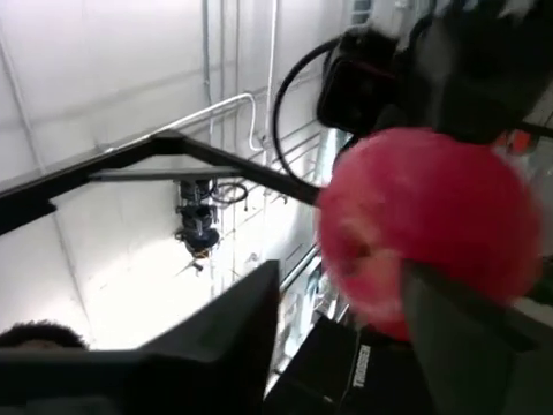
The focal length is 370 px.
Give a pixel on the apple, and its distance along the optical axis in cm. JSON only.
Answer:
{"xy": [430, 231], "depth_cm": 10.4}

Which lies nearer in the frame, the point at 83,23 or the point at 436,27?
the point at 436,27

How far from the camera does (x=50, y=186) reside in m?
0.677

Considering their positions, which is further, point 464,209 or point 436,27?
point 436,27

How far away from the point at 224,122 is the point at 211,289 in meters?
1.685

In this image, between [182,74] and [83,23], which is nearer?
[83,23]

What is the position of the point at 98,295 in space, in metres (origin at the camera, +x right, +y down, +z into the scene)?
(-1.280, 0.639, 2.776)

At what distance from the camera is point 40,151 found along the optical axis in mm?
2069

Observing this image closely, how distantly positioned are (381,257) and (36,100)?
229.1 centimetres

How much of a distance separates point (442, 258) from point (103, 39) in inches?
94.99

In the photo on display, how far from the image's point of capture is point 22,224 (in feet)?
2.135

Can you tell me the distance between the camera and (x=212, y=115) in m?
2.922

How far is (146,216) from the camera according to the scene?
112.78 inches

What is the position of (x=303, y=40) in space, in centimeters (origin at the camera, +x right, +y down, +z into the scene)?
(26.3, -157.7, 351.5)

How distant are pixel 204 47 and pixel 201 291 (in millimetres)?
2211

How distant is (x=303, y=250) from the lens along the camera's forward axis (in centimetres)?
474.2

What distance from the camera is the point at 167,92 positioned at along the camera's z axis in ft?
8.404

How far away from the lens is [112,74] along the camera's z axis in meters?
2.209
